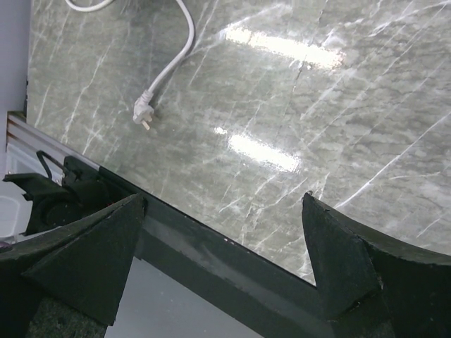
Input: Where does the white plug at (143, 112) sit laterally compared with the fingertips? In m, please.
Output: 0.12m to the left, approximately.
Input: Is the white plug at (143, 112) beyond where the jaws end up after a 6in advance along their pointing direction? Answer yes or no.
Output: yes
